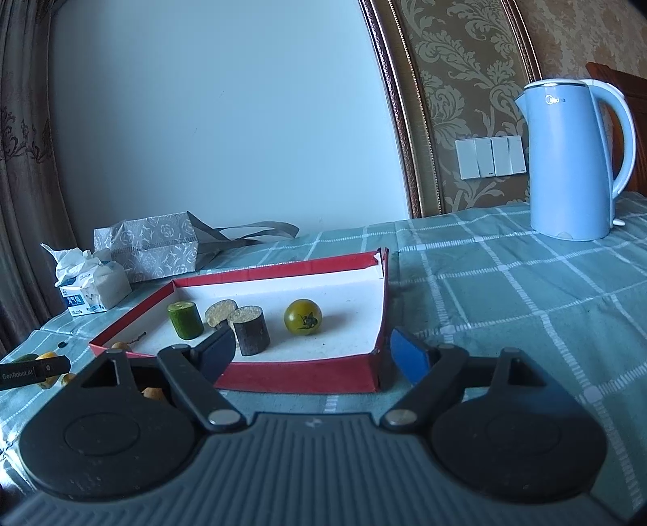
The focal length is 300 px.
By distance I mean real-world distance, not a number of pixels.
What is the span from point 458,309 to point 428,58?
0.57m

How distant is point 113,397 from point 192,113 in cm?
88.2

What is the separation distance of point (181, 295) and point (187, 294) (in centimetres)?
1.2

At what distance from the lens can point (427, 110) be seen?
1.859 ft

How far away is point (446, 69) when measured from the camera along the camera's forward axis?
0.53m

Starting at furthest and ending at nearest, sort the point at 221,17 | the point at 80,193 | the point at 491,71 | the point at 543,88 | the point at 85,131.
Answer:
the point at 80,193, the point at 85,131, the point at 221,17, the point at 491,71, the point at 543,88

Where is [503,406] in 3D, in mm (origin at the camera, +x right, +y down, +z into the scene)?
(44, 34, 52)

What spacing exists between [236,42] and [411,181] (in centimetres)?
60.5

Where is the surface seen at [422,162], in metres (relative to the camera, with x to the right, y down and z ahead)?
(0.240, -0.207, 0.602)

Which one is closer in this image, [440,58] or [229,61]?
[440,58]

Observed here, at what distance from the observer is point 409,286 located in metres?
0.32

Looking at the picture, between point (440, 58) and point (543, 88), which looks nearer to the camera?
point (543, 88)

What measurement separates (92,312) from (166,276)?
0.577 feet

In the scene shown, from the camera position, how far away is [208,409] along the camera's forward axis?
0.06m

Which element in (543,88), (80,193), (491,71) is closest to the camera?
(543,88)

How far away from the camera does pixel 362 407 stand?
0.18 metres

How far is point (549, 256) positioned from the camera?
290 mm

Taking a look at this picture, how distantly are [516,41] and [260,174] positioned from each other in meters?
0.77

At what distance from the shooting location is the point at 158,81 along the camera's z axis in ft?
2.40

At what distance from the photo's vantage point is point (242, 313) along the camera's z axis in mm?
274

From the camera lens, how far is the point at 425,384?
0.225ft

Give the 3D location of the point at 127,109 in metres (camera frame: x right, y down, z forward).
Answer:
(-0.615, -0.496, 0.778)

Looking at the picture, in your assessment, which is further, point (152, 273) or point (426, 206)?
point (426, 206)
